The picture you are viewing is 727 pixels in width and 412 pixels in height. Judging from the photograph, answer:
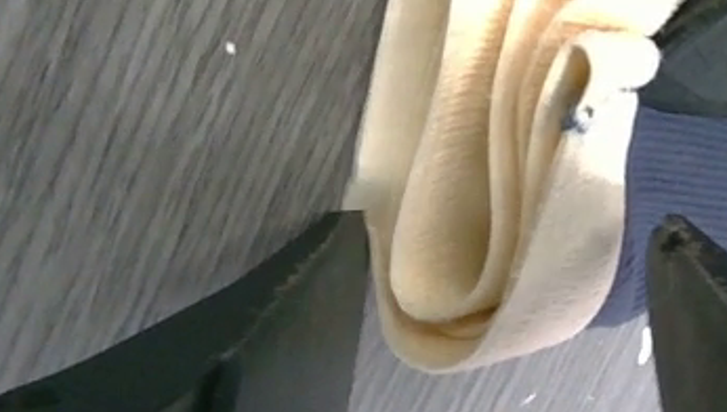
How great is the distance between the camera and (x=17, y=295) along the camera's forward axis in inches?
5.23

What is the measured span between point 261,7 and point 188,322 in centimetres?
5.0

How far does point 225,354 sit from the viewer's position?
0.092 metres

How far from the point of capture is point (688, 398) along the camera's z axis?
10.6 cm

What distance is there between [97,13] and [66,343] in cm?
4.8

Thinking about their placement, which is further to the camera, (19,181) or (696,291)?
(19,181)

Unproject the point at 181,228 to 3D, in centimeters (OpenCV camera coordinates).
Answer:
(-2.6, 0.3, 14.0)

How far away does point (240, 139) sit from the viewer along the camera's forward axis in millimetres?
139

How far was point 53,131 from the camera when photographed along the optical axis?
12.5cm

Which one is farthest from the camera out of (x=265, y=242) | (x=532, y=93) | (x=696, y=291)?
(x=265, y=242)

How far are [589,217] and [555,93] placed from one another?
0.020 metres

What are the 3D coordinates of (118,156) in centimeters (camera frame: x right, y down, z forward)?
(-3.3, -0.7, 13.1)

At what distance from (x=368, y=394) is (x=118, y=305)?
5.4cm

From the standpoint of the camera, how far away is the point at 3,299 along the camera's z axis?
0.132m

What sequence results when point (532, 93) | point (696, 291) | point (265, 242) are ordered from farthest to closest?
point (265, 242), point (532, 93), point (696, 291)

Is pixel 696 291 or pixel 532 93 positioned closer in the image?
pixel 696 291

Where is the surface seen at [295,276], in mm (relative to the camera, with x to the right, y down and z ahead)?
(-8, 8, 116)

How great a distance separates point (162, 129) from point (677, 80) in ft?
0.278

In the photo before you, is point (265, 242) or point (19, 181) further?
point (265, 242)

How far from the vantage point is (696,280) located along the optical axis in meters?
0.105

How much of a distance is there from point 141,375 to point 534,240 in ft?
0.192

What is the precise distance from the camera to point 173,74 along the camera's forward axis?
5.08 inches

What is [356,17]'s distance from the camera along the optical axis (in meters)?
0.139
